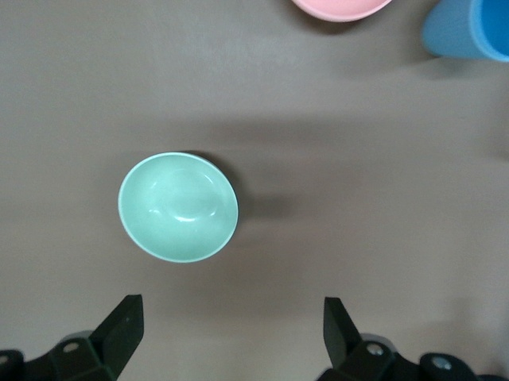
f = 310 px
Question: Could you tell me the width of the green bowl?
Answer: About 0.135m across.

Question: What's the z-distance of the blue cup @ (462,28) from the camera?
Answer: That's 0.260m.

